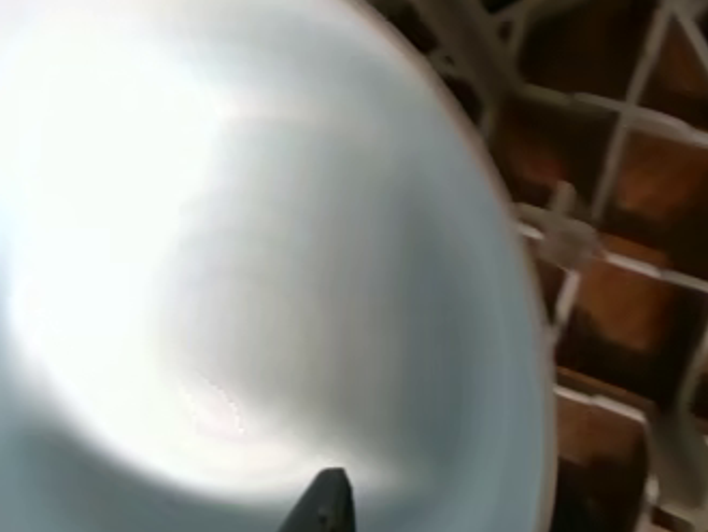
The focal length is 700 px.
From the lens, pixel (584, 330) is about 20 cm away.
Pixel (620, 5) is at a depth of 19 cm.
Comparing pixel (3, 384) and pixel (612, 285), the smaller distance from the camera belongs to pixel (3, 384).
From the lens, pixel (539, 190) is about 20 cm away.
